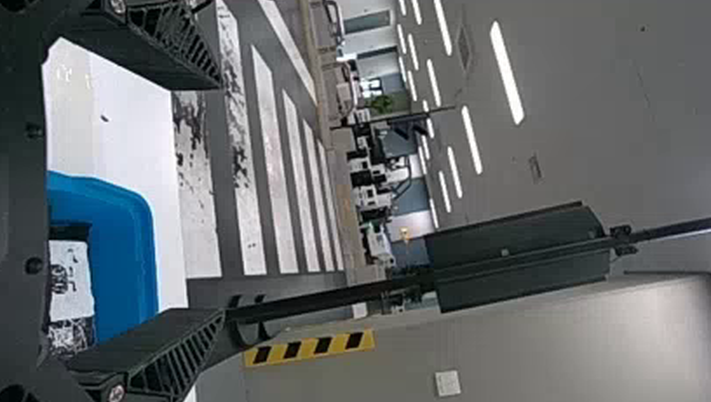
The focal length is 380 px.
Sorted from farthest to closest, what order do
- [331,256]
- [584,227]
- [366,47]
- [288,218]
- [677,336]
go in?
1. [366,47]
2. [331,256]
3. [288,218]
4. [677,336]
5. [584,227]

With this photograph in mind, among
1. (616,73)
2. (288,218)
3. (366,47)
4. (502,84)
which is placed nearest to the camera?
(616,73)

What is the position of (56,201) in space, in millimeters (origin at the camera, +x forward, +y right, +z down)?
(306, -240, 0)

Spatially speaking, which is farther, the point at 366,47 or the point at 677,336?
the point at 366,47

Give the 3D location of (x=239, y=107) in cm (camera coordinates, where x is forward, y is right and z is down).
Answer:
(307.1, -93.8, -76.5)

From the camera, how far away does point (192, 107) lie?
89.25 inches

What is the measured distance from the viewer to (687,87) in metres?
1.984

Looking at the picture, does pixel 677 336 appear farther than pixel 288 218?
No

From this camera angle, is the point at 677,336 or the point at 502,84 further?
the point at 502,84

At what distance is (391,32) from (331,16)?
1.216 m

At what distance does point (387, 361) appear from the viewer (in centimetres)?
214.9

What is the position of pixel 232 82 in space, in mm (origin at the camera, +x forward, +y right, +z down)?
(2998, -973, -941)

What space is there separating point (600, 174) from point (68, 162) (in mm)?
3296

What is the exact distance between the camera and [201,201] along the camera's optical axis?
7.077 feet

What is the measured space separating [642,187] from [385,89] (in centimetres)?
558.0

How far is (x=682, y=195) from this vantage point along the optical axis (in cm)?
211.8

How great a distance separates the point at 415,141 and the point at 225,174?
211.46 inches

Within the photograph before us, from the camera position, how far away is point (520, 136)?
4175 millimetres

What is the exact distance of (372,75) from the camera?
747.0 centimetres

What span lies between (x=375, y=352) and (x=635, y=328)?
1.413 metres

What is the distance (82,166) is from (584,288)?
2.554 metres

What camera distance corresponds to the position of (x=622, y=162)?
2584 mm

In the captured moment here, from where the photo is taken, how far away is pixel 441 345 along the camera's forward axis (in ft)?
6.945
